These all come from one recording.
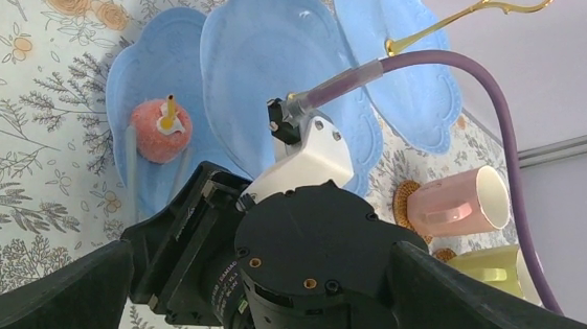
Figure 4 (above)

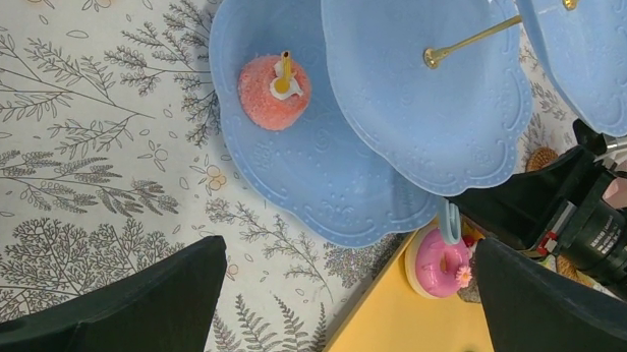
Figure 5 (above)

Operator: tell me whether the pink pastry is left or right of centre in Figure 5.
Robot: right
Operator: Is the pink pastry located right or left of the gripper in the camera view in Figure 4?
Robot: left
